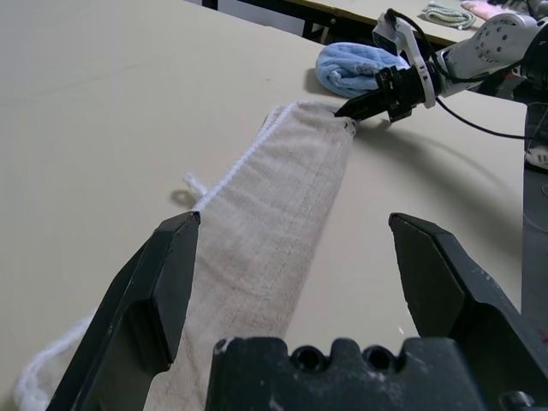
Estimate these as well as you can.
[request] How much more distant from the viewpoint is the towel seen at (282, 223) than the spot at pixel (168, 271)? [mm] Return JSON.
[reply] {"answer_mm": 210}
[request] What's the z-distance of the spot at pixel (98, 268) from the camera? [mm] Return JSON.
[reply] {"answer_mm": 251}
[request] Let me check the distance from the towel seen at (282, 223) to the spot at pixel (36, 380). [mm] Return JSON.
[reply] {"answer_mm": 199}
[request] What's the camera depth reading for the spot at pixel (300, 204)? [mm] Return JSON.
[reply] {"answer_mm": 323}
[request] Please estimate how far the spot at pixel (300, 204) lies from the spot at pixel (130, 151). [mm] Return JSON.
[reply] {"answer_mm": 189}
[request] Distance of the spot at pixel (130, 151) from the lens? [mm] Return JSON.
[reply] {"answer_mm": 358}
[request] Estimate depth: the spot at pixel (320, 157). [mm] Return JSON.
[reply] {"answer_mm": 391}
